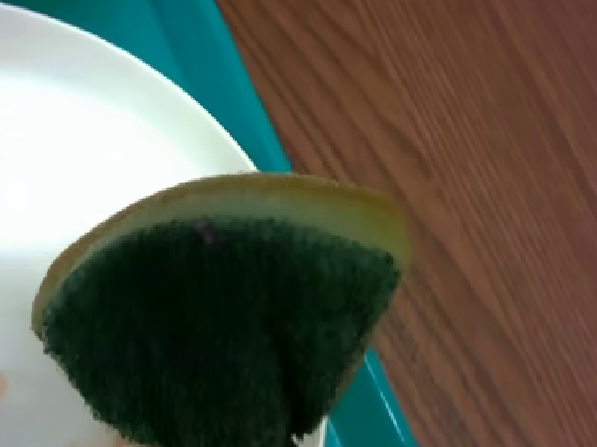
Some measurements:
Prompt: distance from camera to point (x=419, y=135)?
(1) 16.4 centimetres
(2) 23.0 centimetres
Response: (2)

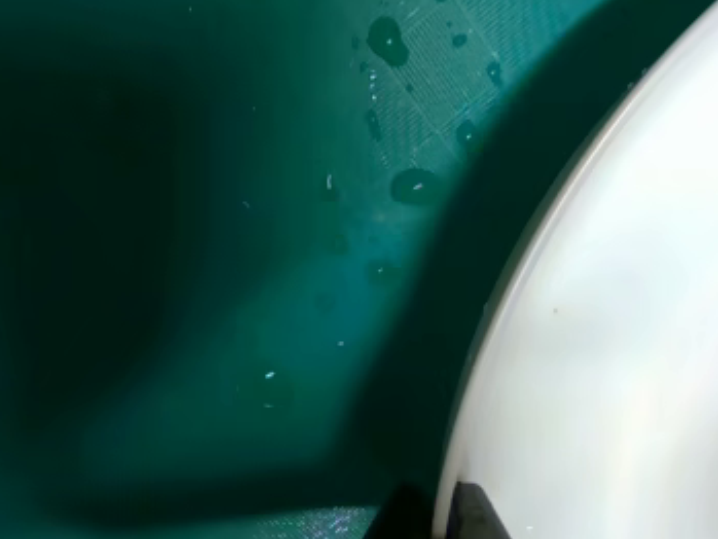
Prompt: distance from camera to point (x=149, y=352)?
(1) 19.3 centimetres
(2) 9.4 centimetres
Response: (2)

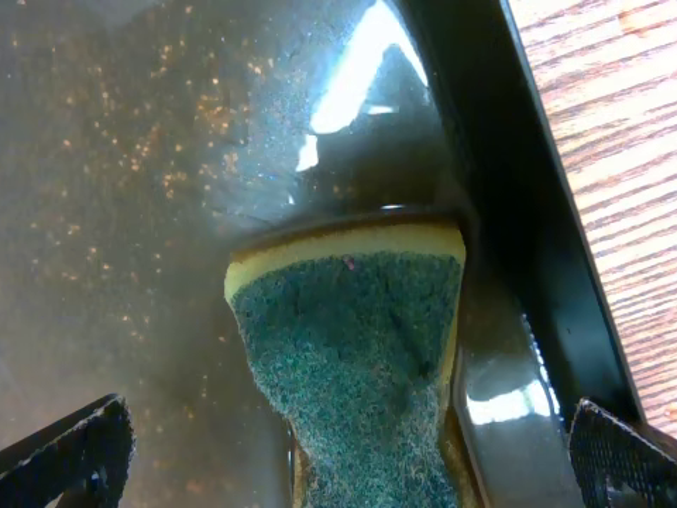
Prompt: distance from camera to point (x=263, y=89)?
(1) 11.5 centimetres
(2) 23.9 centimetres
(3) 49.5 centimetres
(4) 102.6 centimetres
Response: (1)

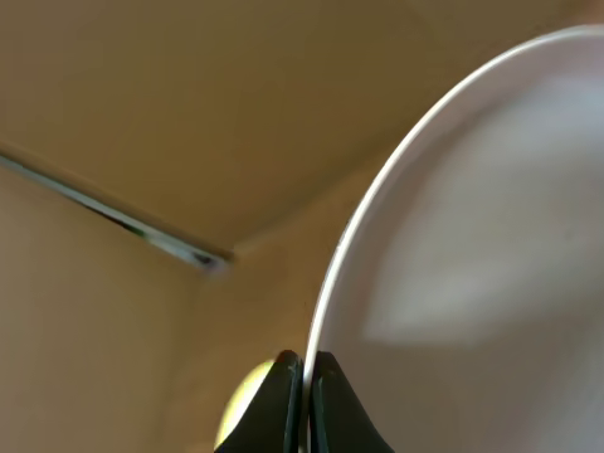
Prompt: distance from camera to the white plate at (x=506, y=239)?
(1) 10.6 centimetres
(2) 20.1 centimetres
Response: (1)

